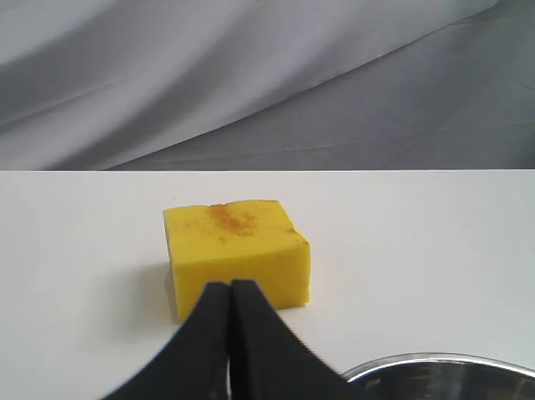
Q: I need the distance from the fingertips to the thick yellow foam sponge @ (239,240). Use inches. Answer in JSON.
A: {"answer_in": 10.1}
